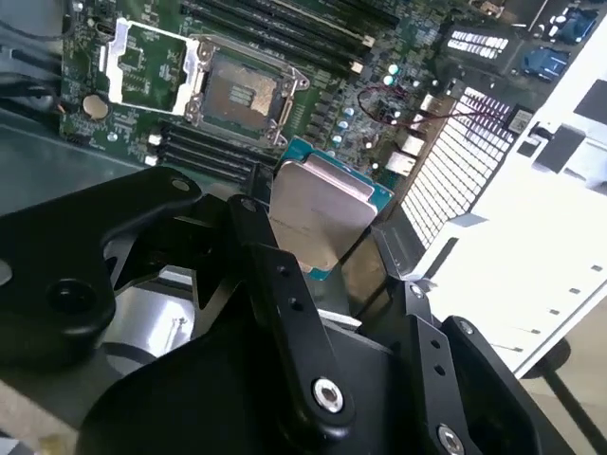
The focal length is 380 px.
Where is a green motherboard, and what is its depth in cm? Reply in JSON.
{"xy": [201, 87], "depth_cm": 31.3}
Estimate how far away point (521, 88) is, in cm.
22.5
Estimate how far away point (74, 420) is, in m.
0.054
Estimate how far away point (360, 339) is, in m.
0.090
